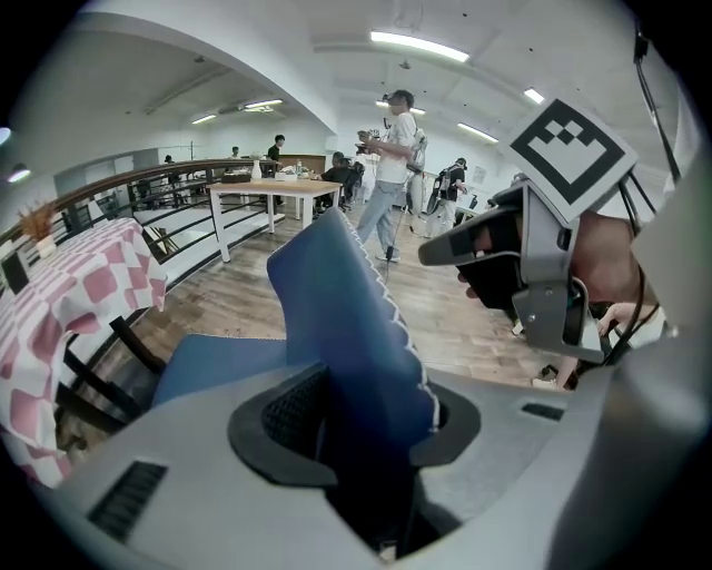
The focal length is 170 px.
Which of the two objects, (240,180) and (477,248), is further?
(240,180)

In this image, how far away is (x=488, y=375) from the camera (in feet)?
2.820

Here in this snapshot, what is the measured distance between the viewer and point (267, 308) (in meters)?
1.078

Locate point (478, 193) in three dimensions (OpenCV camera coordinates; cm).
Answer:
(434.6, -308.3, 464.0)

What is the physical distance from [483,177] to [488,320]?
5.846m

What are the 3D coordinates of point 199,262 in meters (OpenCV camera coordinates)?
(-1.484, -0.187, 1.271)

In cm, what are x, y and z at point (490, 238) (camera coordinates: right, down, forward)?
(10.4, -3.3, 10.6)

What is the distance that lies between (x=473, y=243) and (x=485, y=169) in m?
7.033

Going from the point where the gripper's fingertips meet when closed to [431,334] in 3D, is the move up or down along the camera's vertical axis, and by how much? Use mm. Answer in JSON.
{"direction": "down", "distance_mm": 329}

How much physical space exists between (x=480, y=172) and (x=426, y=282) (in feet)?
18.607

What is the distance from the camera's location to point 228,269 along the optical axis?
1.352 meters

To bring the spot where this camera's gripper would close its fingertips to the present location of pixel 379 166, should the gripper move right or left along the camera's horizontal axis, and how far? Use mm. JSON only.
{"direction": "right", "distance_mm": 224}

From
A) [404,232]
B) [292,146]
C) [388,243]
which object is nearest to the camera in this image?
[388,243]

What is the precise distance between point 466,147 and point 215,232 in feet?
22.098

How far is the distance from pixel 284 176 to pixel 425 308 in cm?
171.7

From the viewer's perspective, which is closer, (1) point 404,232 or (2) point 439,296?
(2) point 439,296

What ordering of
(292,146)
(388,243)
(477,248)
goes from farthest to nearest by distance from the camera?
1. (292,146)
2. (388,243)
3. (477,248)

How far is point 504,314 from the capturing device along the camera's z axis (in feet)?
4.703

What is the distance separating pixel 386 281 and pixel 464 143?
5807mm

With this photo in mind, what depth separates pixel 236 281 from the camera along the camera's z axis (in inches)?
49.26

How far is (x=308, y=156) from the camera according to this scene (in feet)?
15.571

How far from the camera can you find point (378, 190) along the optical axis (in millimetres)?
1411

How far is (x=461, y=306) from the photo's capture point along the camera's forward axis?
4.723 ft

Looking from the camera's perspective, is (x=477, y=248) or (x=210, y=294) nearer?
(x=477, y=248)

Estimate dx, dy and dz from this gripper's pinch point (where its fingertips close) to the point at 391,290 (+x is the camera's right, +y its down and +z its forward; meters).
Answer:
(0.325, 0.023, 1.375)

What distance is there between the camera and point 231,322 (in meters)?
0.927

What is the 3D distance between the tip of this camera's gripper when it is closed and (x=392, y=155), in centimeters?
161.7
